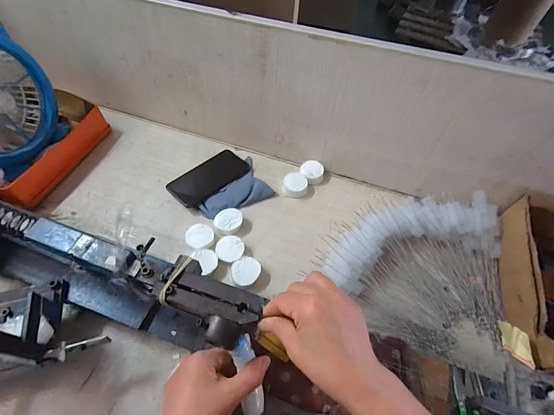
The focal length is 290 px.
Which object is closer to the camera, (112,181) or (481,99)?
(481,99)

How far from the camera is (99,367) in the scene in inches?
15.80

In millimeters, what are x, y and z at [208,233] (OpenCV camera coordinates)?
(-119, 45, 506)

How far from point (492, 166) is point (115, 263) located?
59.2 centimetres

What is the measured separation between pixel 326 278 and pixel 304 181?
12.43 inches

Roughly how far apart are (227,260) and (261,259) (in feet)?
0.192

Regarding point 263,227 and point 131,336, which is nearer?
point 131,336

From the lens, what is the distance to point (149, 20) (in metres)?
0.506

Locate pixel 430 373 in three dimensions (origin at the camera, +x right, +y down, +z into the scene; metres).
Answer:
(0.198, 0.214, 0.375)

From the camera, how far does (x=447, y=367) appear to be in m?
0.386

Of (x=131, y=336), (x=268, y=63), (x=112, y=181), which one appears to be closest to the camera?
(x=131, y=336)

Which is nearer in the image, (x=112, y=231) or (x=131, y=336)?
(x=131, y=336)

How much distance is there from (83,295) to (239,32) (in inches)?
18.22

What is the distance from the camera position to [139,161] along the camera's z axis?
621 millimetres

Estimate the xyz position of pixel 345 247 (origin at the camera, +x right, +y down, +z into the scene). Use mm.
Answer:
(110, 65, 469)

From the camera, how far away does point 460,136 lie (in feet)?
1.580

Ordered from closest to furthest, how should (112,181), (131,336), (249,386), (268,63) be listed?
(249,386), (131,336), (268,63), (112,181)

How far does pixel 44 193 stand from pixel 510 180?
33.14 inches

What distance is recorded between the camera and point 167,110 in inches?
25.62

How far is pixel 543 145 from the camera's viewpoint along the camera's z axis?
0.453 m

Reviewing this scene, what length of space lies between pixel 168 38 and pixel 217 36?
97 mm

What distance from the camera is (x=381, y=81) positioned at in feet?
1.489

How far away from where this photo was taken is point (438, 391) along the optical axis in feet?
1.205
